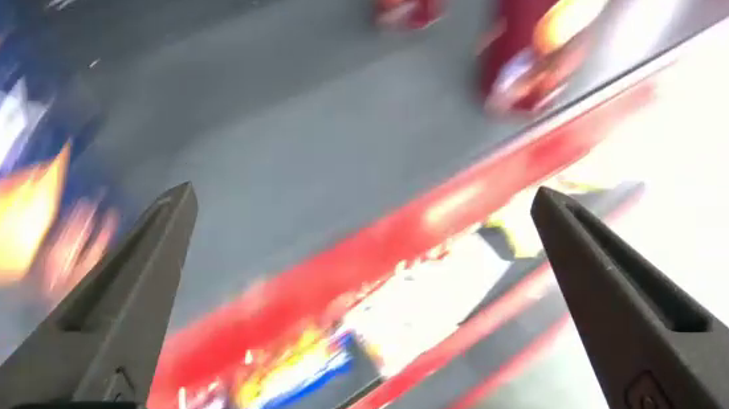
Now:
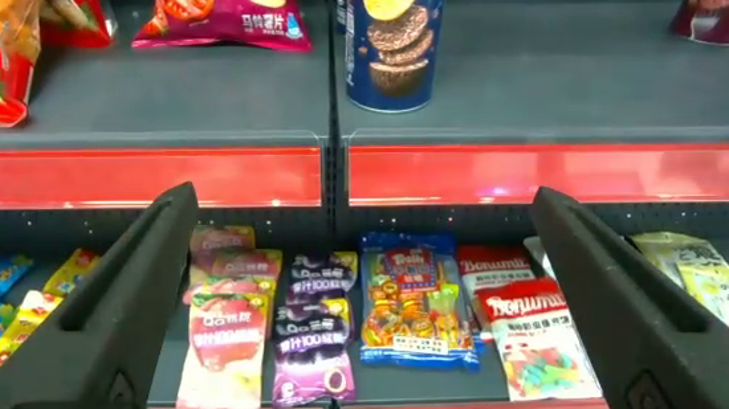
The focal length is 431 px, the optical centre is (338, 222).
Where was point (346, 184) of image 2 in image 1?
hidden
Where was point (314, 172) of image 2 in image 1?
hidden
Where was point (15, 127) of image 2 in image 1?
out of view
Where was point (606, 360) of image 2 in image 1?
on the gripper
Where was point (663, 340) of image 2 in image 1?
on the gripper
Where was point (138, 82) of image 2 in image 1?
out of view
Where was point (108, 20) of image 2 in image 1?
out of view
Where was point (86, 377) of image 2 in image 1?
on the gripper
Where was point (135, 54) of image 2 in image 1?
out of view
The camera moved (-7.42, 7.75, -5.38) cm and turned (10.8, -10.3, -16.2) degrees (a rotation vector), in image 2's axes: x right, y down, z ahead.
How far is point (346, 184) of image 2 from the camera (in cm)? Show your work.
In image 1: hidden, so can't triangulate
Estimated depth ≈ 28.7 cm
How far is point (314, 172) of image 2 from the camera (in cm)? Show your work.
In image 1: hidden, so can't triangulate
Estimated depth ≈ 28.2 cm
